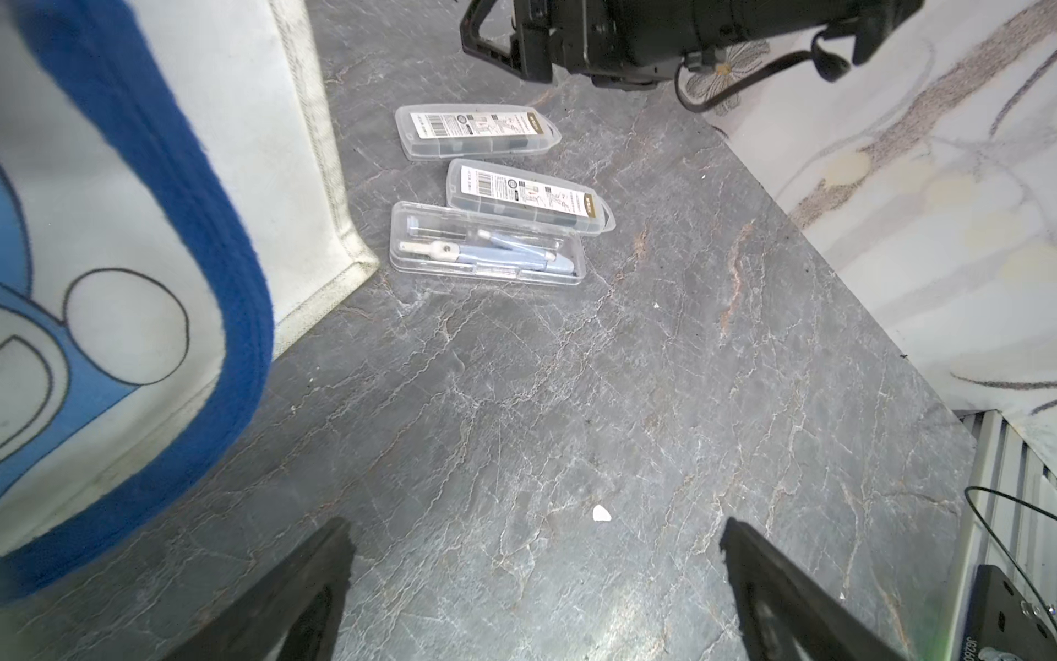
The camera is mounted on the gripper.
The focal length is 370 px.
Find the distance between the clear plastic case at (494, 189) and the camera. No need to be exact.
0.27 meters
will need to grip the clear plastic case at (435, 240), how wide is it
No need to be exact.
0.04 meters
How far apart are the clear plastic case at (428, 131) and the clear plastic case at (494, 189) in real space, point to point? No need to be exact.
0.06 meters
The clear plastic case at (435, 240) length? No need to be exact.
0.14 meters
